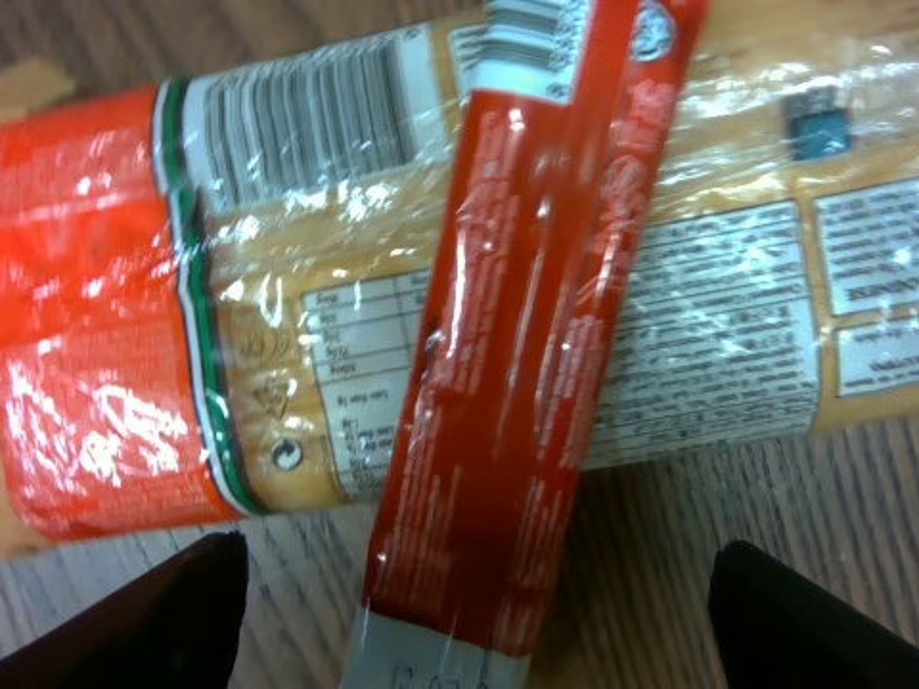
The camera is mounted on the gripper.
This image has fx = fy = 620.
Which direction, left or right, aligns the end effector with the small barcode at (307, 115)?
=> Relative to the end effector, the small barcode at (307, 115) falls on the left.
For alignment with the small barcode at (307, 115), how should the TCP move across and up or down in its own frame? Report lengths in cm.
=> In the gripper's own frame, pointing the fingers straight at the small barcode at (307, 115) calls for a shift of 2.9 centimetres to the left and 6.3 centimetres up.
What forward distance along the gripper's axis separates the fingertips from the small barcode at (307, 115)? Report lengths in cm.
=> The axial distance from the jaws to the small barcode at (307, 115) is 3.8 centimetres.
